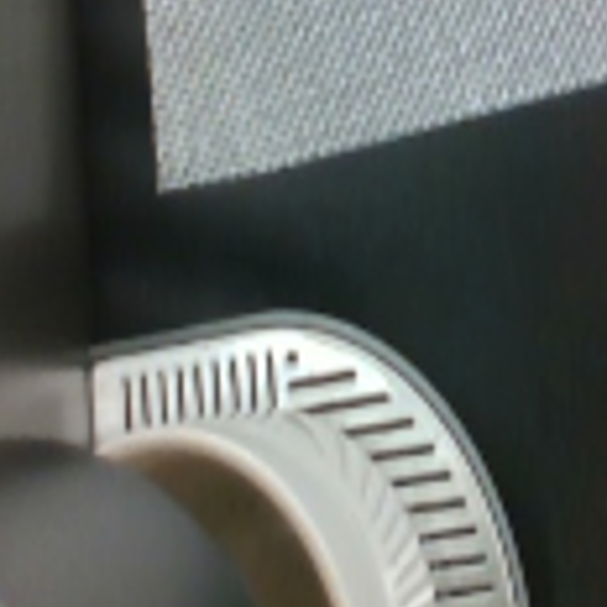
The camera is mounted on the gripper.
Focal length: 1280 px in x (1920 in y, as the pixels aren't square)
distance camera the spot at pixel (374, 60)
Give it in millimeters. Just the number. 404
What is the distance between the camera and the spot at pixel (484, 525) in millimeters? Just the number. 366
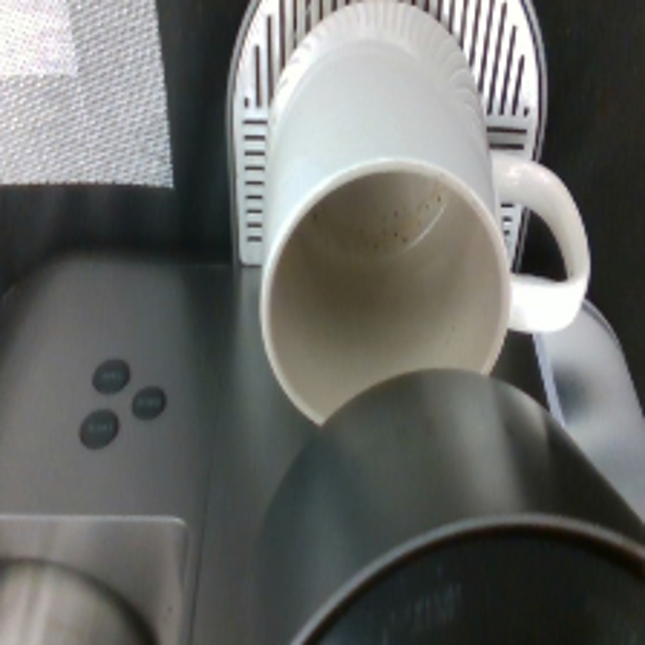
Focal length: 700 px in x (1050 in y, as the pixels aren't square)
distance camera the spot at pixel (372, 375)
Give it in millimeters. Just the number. 314
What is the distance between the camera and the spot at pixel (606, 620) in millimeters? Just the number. 117
